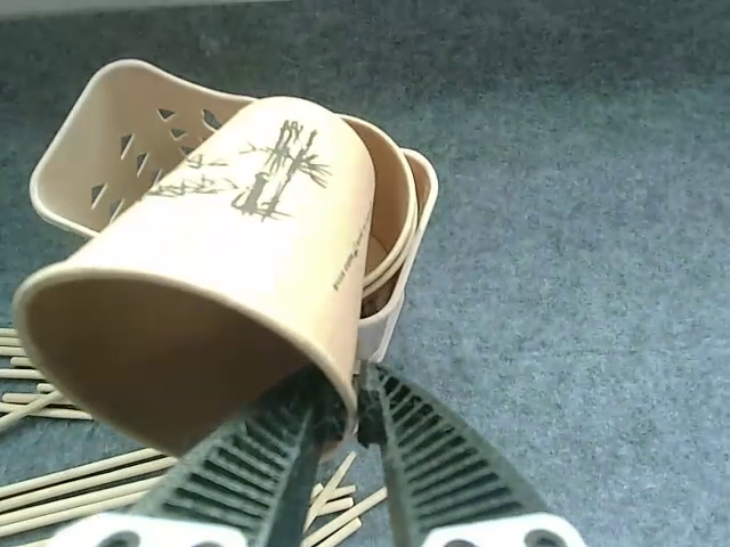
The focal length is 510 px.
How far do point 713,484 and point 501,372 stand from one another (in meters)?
0.15

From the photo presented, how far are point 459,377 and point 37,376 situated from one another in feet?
0.88

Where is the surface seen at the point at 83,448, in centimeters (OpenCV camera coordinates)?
(-18.2, 10.8, 31.8)

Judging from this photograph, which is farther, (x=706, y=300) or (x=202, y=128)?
(x=706, y=300)

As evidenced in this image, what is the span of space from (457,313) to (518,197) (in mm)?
101

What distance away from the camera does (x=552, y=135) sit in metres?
0.40

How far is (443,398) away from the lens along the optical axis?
1.092ft

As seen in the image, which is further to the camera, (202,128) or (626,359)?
(626,359)

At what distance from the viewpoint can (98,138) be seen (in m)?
0.23

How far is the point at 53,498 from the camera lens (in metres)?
0.31

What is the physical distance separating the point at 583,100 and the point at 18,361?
17.45 inches

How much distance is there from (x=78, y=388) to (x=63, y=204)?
0.373 feet

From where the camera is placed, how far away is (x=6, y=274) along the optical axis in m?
0.35

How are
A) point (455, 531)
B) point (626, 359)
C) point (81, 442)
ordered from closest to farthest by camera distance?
point (455, 531), point (81, 442), point (626, 359)

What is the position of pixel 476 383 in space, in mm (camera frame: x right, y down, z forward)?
(64, 72, 336)

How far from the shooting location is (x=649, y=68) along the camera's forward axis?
42.0 cm

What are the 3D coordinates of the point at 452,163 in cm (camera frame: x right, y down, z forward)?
(5.5, -8.3, 38.7)

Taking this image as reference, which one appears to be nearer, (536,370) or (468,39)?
(536,370)

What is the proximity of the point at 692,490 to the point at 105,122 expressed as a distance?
386 millimetres

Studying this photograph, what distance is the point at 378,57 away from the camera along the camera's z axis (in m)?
0.41

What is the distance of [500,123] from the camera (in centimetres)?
39.8

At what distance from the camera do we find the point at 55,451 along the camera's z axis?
12.47 inches

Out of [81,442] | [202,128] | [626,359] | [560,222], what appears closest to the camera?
[202,128]
